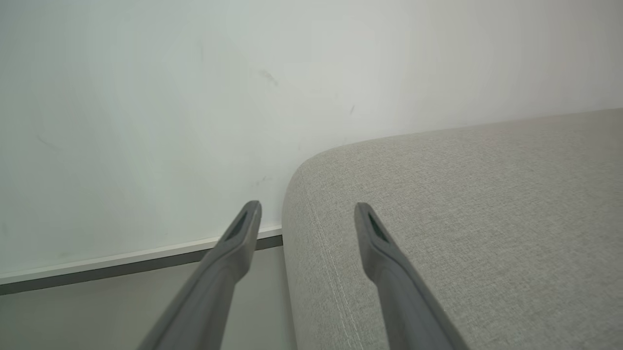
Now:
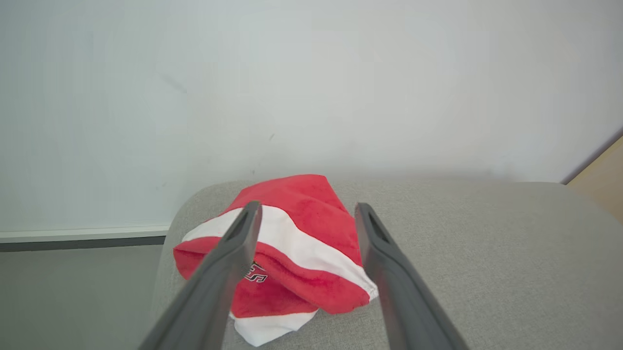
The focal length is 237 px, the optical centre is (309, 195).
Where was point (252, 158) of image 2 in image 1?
[312, 137]
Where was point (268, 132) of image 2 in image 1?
[324, 106]
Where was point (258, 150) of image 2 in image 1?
[317, 128]
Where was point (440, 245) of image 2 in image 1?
[536, 141]
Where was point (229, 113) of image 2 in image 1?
[289, 94]
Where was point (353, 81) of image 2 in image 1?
[394, 38]
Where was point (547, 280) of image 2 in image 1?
out of view
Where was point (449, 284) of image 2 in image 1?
[565, 163]
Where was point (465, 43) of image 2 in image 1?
out of view
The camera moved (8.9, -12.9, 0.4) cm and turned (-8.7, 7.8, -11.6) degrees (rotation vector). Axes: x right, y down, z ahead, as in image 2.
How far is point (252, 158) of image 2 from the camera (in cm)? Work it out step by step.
In image 1: (312, 137)
Lens distortion: small
Without the rotation = (312, 137) rotated by (8.7, -7.8, 11.6) degrees = (295, 95)
Disparity in y = 95 - 158 = -63 px
Pixels from centre = 95 - 195 = -100 px
Depth = (focal length · move down - pixels from centre · move ahead) / disparity = (237 · (-12.9) - (-100) · 0.4) / (-63) = (-3057.3 - (-40)) / (-63) = -3017.3 / (-63) = 47.9 cm
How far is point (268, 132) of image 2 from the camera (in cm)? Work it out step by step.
In image 1: (324, 106)
Lens distortion: small
Without the rotation = (324, 106) rotated by (8.7, -7.8, 11.6) degrees = (314, 65)
Disparity in y = 65 - 132 = -67 px
Pixels from centre = 65 - 195 = -130 px
Depth = (focal length · move down - pixels from centre · move ahead) / disparity = (237 · (-12.9) - (-130) · 0.4) / (-67) = (-3057.3 - (-52)) / (-67) = -3005.3 / (-67) = 44.9 cm
